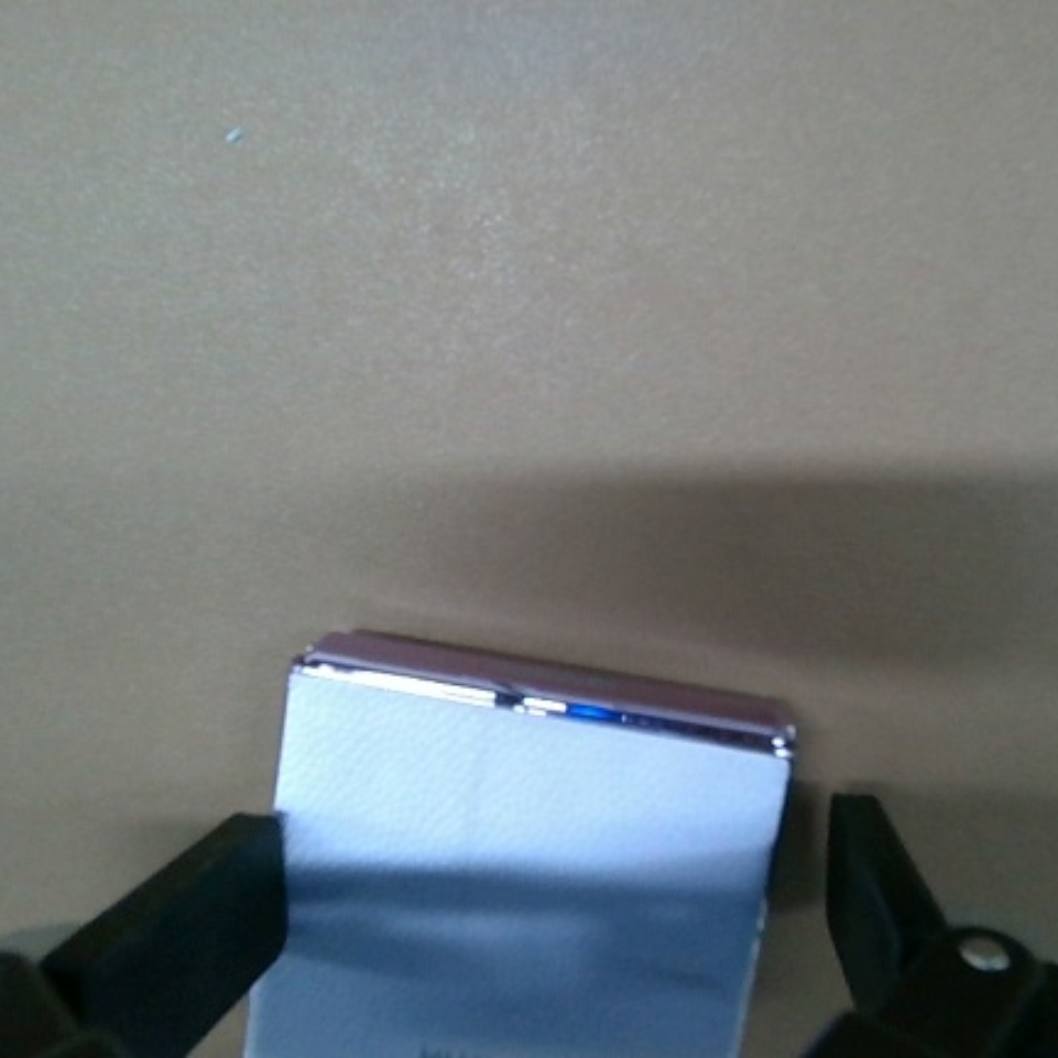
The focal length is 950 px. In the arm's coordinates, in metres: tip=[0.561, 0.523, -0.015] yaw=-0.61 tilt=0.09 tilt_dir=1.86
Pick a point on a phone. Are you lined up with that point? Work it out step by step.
Phone: pixel (535, 841)
Spot straight below the gripper: (563, 818)
Gap right in the picture ≈ -0.001 m
Gap up in the picture ≈ 0.008 m, after correcting for the viewing angle (in raw pixels, the point is below the landing spot)
Picture right, in the arm's axes = (cos(yaw), sin(yaw)) = (cos(-0.61), sin(-0.61)) = (0.820, -0.573)
Picture up, in the arm's axes = (-sin(yaw), cos(yaw)) = (0.573, 0.820)
Move = gap right × picture right + gap up × picture up = -0.001 × (0.820, -0.573) + 0.008 × (0.573, 0.820) = (0.004, 0.007) m
New position = tip + move = (0.561, 0.523) + (0.004, 0.007) = (0.565, 0.530) m
Distance to move = √(0.004² + 0.007²) = 0.008 m
Lined up (within 0.02 m)? 0.008 < 0.02, so yes
